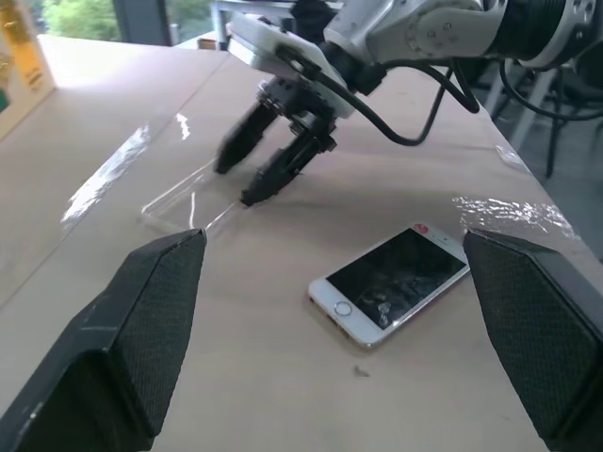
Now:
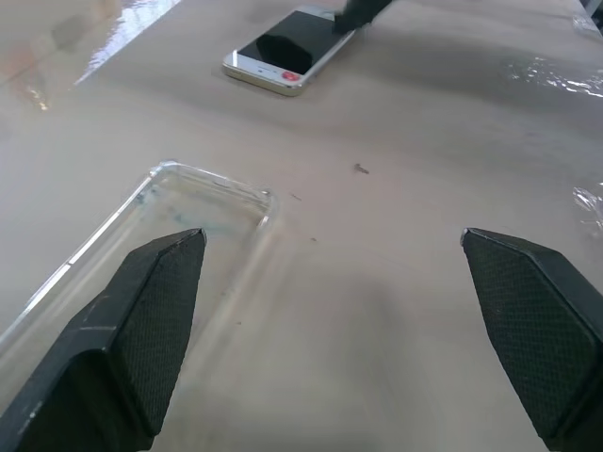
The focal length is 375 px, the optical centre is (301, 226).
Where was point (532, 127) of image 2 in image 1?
hidden
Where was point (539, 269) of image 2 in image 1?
on the gripper
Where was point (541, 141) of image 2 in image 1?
hidden
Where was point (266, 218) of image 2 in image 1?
out of view
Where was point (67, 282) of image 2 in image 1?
out of view
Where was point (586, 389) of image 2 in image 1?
on the gripper
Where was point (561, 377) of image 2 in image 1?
on the gripper
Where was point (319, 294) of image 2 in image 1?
out of view
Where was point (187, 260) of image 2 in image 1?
on the gripper
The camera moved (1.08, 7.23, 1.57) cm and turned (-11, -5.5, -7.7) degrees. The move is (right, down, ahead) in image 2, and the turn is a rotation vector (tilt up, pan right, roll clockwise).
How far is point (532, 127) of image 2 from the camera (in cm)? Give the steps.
Same point in image 1: hidden, so can't triangulate
Estimated depth ≈ 20.5 cm
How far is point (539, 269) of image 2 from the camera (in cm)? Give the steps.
Same point in image 1: it moves with the camera, so can't triangulate
Estimated depth ≈ 7.0 cm
